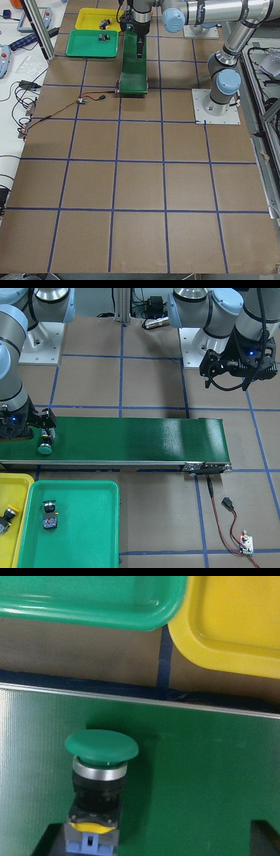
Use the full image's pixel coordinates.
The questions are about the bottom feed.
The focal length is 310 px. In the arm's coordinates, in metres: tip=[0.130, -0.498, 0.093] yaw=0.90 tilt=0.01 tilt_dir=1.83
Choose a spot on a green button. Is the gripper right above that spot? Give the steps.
Green button: pixel (100, 755)
Where the gripper would land: (151, 807)
Gap right in the image ~ -0.027 m
Gap up in the image ~ 0.039 m
Image right, in the arm's axes = (cos(yaw), sin(yaw)) = (cos(0.90), sin(0.90)) = (0.622, 0.783)
Image up, in the arm's axes = (-sin(yaw), cos(yaw)) = (-0.783, 0.622)
Move = gap right * image right + gap up * image up = -0.027 * (0.622, 0.783) + 0.039 * (-0.783, 0.622) = (-0.047, 0.003) m
Target = tip + move = (0.130, -0.498) + (-0.047, 0.003) = (0.083, -0.495) m
Length of the move = sqrt((-0.047)**2 + 0.003**2) = 0.047 m
Lined up (within 0.02 m)? 0.047 >= 0.02, so no
